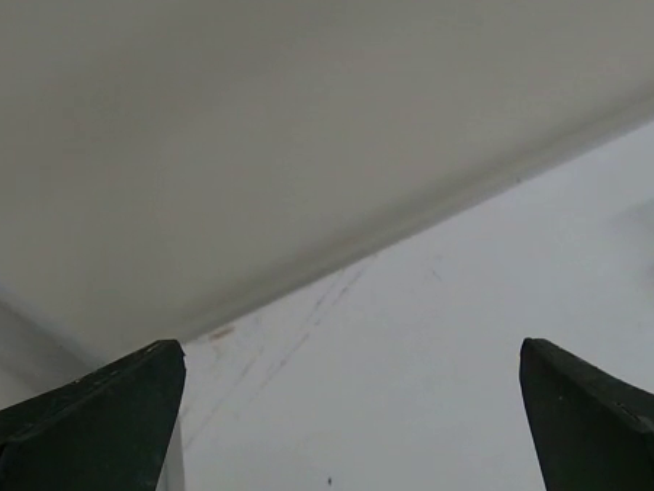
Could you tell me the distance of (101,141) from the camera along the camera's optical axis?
0.495 m

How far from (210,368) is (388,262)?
218mm

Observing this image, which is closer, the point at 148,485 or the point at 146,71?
the point at 148,485

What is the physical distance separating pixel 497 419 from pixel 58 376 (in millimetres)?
505

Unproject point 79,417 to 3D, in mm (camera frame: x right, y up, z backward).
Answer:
(-43, -30, -100)

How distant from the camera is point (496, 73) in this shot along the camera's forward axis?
1.798 ft

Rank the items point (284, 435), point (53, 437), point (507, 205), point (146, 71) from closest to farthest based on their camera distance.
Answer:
point (53, 437), point (146, 71), point (284, 435), point (507, 205)

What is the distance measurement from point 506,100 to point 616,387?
1.696ft

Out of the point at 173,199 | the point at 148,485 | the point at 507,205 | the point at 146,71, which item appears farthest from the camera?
the point at 507,205

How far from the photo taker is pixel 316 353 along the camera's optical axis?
556 millimetres

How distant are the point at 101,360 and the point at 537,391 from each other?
2.057 feet

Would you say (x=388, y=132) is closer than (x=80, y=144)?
No

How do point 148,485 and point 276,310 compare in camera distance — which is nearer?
point 148,485

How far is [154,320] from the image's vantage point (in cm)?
64.3

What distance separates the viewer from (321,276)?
0.625m

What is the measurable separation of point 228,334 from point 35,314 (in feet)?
0.638

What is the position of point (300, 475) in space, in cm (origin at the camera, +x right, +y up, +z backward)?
(-2.3, -19.6, -47.3)

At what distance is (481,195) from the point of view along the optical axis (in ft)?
2.027

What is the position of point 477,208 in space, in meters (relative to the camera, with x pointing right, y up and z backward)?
(0.161, 0.039, -0.603)

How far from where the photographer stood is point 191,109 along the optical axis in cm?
49.6

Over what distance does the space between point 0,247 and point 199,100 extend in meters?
0.230

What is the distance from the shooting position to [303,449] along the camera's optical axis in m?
0.488

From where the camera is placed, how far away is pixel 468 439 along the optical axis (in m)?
0.436
